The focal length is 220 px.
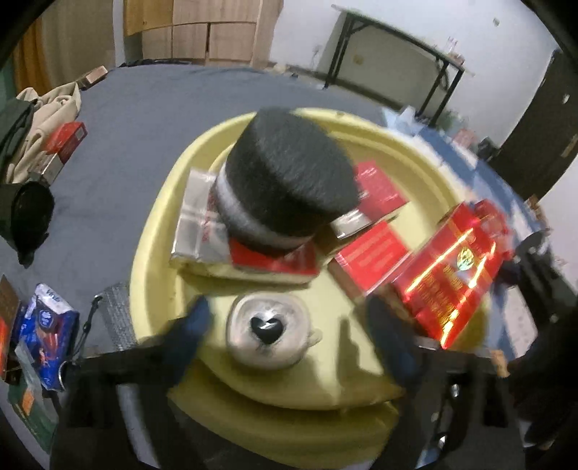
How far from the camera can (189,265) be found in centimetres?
10.3

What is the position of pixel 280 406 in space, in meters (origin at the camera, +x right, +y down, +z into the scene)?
(-0.003, 0.091, 0.093)

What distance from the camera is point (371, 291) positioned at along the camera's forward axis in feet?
0.43

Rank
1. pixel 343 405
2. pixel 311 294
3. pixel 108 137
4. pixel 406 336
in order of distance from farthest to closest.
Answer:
pixel 108 137 → pixel 311 294 → pixel 343 405 → pixel 406 336

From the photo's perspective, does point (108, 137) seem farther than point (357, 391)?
Yes

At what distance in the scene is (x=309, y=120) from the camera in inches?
4.18

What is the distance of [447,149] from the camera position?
0.28 metres

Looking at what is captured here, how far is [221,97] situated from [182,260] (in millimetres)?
239

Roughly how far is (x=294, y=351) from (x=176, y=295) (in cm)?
7.0

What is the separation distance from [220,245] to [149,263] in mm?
45

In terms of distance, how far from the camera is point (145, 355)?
0.181 feet

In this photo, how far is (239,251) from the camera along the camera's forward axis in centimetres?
11.1

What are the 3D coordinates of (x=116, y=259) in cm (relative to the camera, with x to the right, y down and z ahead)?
(-12.6, 1.7, 12.8)

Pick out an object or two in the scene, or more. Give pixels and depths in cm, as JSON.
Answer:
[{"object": "tin", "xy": [269, 327], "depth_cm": 10.1}]

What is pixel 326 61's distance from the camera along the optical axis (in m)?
1.45

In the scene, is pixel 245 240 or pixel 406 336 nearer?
pixel 406 336

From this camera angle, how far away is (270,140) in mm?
84

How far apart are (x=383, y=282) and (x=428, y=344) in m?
0.06
